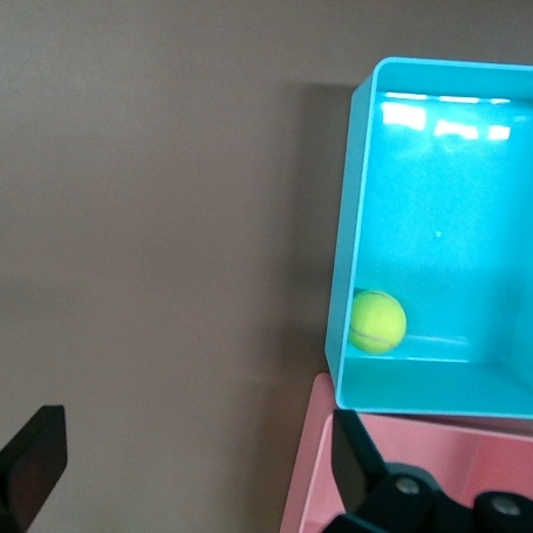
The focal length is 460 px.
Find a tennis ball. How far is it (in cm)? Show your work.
Position in the image: (377, 322)
Edge pixels: (377, 292), (377, 354)
Apparent span = 354 − 292 = 62 px
True span ≈ 6.2 cm
Depth = focal length × true span / apparent span = 460 × 6.2 / 62 = 46.0 cm
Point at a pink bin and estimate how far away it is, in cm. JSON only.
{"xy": [464, 469], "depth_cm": 54.1}
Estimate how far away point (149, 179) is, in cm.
44.8
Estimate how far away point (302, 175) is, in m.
0.453
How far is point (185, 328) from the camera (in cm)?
49.5
